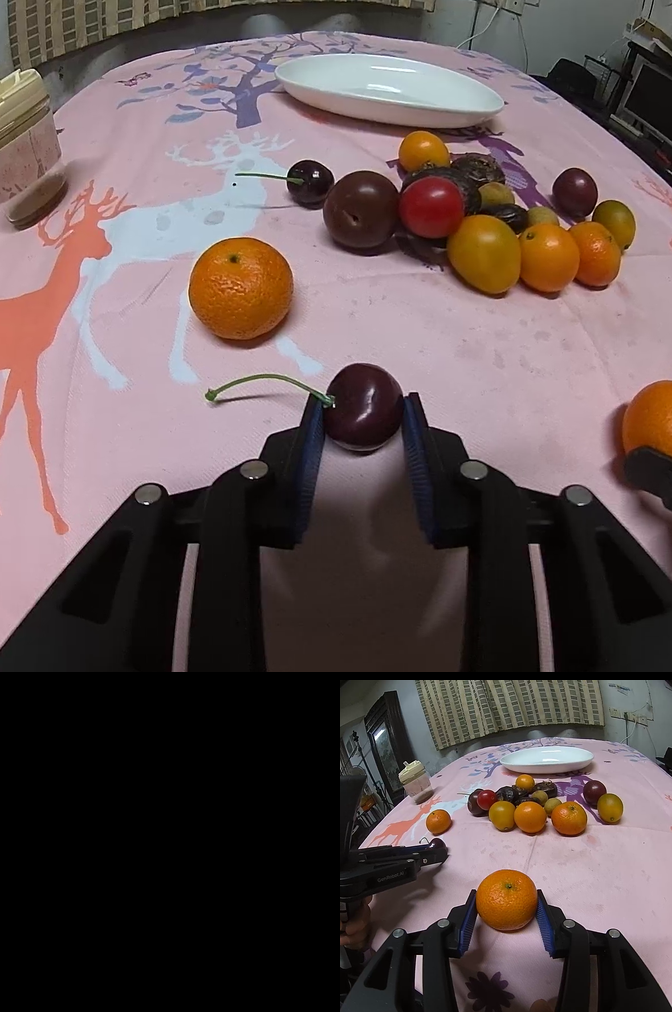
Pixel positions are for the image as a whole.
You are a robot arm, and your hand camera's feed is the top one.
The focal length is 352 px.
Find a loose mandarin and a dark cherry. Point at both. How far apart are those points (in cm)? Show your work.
Loose mandarin: pixel (241, 287), depth: about 12.6 cm
Dark cherry: pixel (363, 405), depth: about 10.9 cm
Gap across the image: about 6.0 cm
Depth gap = 12.6 - 10.9 = 1.7 cm
Distance = sqrt(gap across the image^2 + depth gap^2) = sqrt(6.0^2 + 1.7^2) = 6.2 cm
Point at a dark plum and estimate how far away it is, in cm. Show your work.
Location: (361, 209)
Edge pixels: (322, 210), (397, 212)
Size in the image = sqrt((397 - 322)^2 + (212 - 210)^2) = 75 px
True size: about 3.8 cm
Distance from the camera = focal length * true size / size in the image = 352 * 3.8 / 75 = 17.8 cm
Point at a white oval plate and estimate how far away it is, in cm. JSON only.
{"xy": [387, 89], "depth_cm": 36.5}
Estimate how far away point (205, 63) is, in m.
0.413
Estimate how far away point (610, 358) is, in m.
0.153
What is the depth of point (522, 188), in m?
0.254
